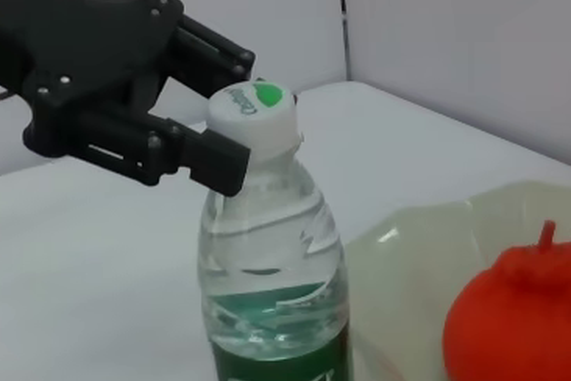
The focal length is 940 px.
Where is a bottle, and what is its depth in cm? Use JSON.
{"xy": [275, 333], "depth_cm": 37.6}
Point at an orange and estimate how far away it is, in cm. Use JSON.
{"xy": [546, 327], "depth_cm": 41.6}
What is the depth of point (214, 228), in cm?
37.0
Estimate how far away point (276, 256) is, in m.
0.365
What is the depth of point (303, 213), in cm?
36.7
